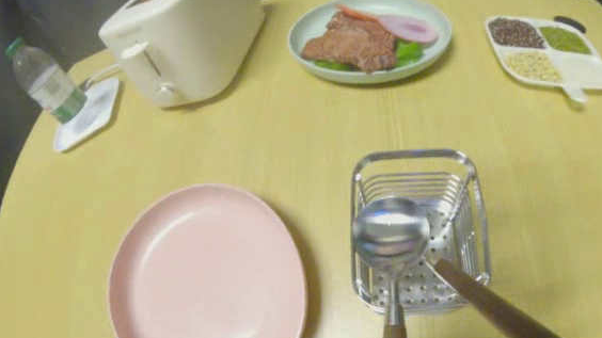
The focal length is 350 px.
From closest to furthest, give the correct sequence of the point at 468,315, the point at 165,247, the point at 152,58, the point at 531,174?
the point at 468,315 < the point at 531,174 < the point at 165,247 < the point at 152,58

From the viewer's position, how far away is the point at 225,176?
35.6cm

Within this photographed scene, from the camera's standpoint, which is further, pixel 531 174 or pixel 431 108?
pixel 431 108

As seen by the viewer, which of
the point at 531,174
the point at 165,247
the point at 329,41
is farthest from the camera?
the point at 329,41

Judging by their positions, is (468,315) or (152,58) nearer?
(468,315)

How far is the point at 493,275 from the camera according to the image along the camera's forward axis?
0.762ft

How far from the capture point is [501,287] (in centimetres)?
22.5

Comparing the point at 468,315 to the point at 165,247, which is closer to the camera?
the point at 468,315

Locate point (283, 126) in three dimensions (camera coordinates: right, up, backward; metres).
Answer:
(-0.020, 0.052, -0.371)

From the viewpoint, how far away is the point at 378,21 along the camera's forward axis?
1.286ft

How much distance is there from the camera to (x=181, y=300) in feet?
0.945

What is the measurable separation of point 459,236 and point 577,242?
0.382ft

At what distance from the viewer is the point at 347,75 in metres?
0.353

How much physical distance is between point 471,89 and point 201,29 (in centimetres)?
30.4

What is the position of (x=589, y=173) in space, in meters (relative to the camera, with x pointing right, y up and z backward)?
(0.272, 0.007, -0.253)

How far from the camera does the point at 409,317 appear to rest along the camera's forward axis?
234 mm

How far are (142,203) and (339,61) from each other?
0.278 meters

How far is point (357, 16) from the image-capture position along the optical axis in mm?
405

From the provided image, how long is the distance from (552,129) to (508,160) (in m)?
0.074

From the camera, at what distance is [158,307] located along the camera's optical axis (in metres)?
0.289

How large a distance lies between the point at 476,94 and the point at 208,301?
35.5cm

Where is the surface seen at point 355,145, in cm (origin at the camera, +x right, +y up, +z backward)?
(5.2, 2.6, -33.4)

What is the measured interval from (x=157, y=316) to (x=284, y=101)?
0.285m
